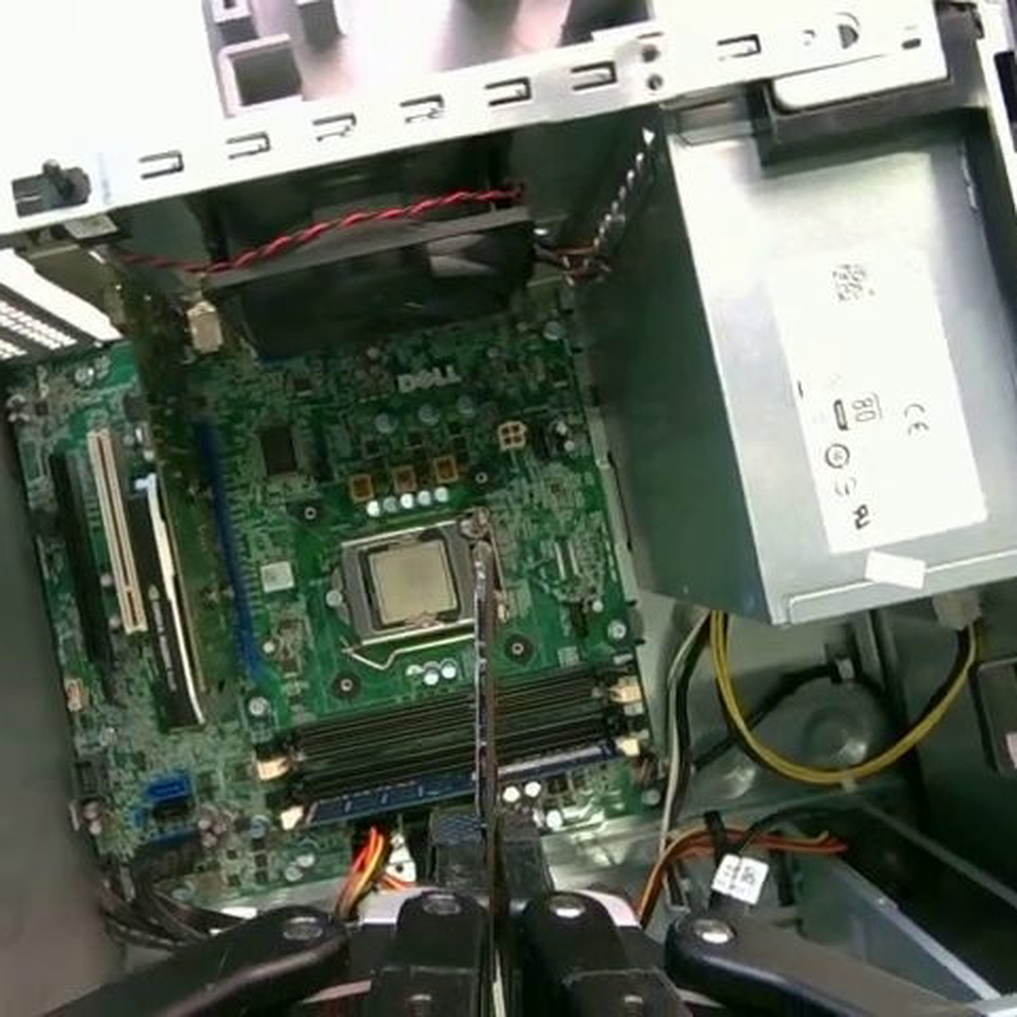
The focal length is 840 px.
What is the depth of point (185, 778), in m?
0.354
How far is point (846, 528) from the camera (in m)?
0.220
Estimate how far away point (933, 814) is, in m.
0.342
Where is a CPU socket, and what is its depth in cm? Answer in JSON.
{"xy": [407, 581], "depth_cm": 35.5}
